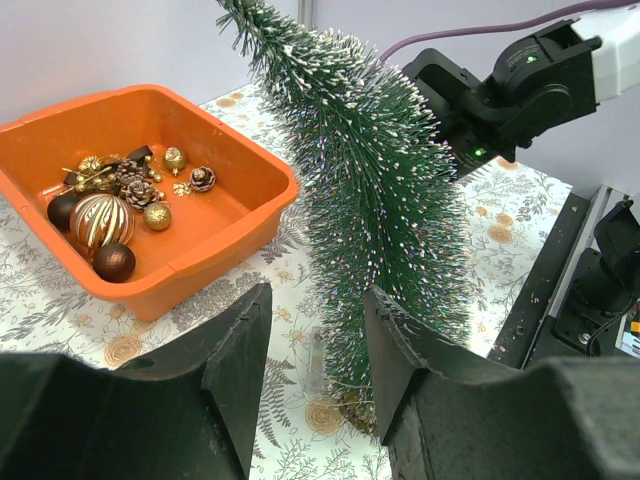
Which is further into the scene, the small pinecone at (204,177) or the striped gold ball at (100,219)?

the small pinecone

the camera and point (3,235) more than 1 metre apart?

no

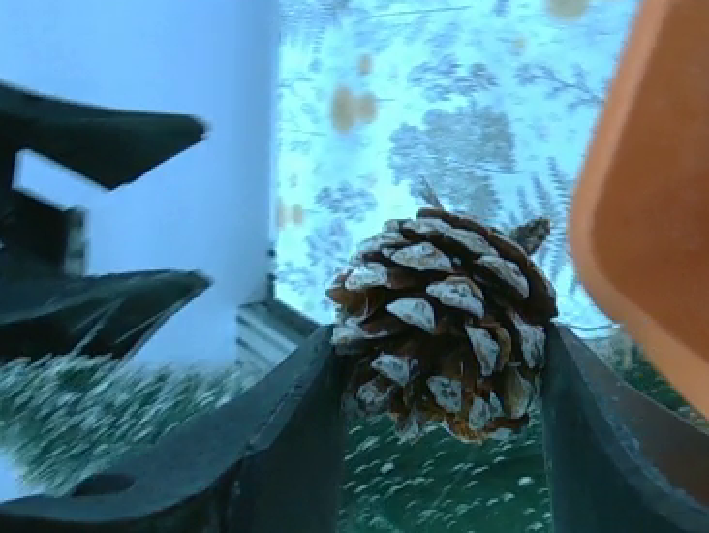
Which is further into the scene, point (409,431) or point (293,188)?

point (293,188)

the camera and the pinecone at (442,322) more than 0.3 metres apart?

no

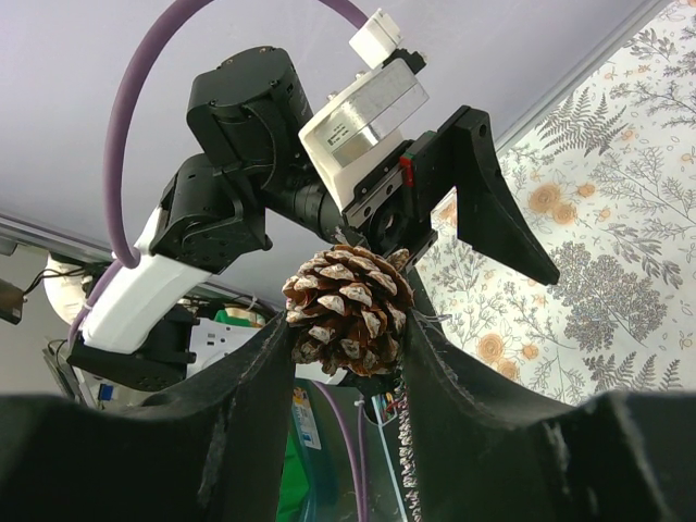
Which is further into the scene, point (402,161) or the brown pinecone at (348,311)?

point (402,161)

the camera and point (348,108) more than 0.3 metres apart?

no

